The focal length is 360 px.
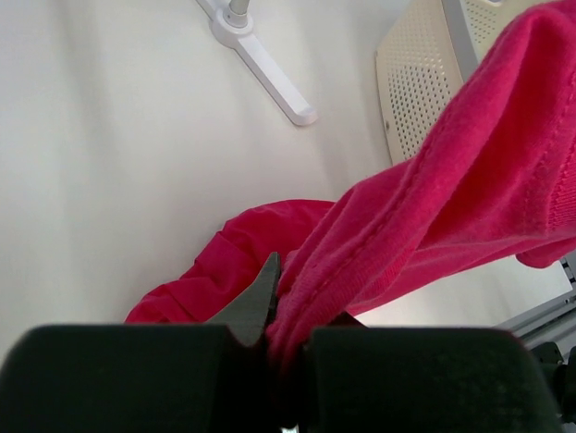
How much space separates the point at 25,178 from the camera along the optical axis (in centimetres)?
36.7

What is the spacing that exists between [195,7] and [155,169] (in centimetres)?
27.2

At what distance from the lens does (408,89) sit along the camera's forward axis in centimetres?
52.8

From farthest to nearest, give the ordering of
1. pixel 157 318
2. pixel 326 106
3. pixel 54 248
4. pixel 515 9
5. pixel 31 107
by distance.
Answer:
pixel 515 9, pixel 326 106, pixel 31 107, pixel 54 248, pixel 157 318

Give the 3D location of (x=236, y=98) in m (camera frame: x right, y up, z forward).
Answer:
(-0.071, 0.163, 0.498)

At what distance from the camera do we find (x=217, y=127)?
1.547ft

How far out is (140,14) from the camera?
48.5 cm

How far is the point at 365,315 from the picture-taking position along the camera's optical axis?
0.085 m

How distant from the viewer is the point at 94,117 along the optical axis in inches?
16.33

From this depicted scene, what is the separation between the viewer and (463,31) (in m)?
0.424

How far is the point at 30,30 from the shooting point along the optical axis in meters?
0.421

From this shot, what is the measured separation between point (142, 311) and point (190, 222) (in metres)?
0.125

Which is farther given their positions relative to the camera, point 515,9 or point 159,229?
point 515,9

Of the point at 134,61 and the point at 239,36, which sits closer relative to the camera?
the point at 134,61

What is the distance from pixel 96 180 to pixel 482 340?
0.427 metres

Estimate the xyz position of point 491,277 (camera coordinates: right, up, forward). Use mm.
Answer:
(326, -97, 571)

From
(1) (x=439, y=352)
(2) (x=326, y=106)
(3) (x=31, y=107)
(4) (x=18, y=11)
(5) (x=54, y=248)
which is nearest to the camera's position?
(1) (x=439, y=352)

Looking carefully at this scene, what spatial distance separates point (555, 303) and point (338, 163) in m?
0.460

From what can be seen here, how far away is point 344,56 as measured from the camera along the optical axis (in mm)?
610

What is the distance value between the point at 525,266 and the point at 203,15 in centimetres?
66.0

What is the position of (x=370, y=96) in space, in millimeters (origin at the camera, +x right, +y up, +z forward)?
(138, 200, 602)

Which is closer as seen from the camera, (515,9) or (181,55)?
(181,55)

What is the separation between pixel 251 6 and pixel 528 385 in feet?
2.110
